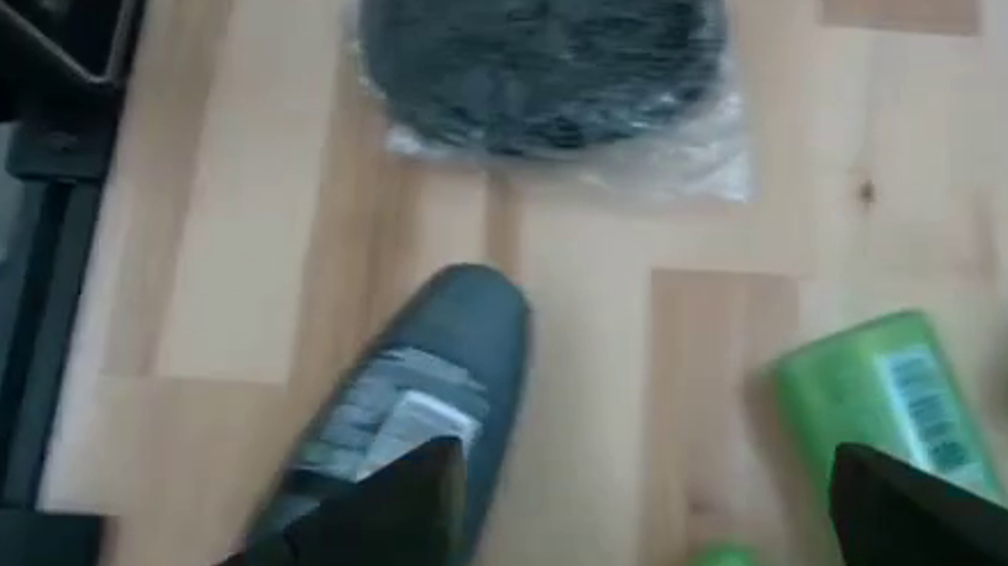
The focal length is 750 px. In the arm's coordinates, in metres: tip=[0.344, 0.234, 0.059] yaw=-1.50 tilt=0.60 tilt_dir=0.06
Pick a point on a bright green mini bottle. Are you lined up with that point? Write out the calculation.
Bright green mini bottle: pixel (866, 383)
Spot straight below the gripper: (619, 495)
Gap right in the image ≈ 0.052 m
Gap up in the image ≈ 0.022 m
Image right, in the arm's axes = (cos(yaw), sin(yaw)) = (cos(-1.50), sin(-1.50)) = (0.071, -0.997)
Image up, in the arm's axes = (-sin(yaw), cos(yaw)) = (0.997, 0.071)
Move = gap right * image right + gap up * image up = 0.052 * (0.071, -0.997) + 0.022 * (0.997, 0.071) = (0.026, -0.050) m
Goal = tip + move = (0.344, 0.234) + (0.026, -0.050) = (0.370, 0.184) m
Distance to move = sqrt(0.026^2 + (-0.050)^2) = 0.056 m
Lined up (within 0.02 m)? 0.056 >= 0.02, so no
